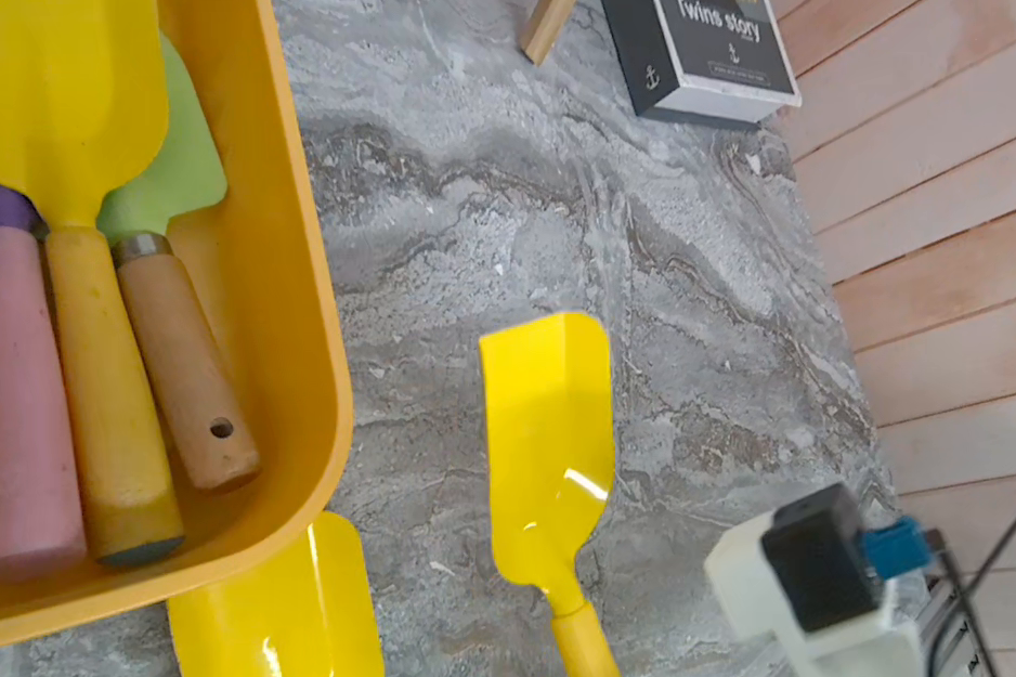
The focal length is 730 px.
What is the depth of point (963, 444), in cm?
66.2
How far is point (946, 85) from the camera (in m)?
0.621
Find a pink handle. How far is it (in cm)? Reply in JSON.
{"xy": [20, 438], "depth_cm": 20.4}
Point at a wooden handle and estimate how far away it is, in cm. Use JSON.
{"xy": [128, 487], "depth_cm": 22.4}
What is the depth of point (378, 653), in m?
0.275
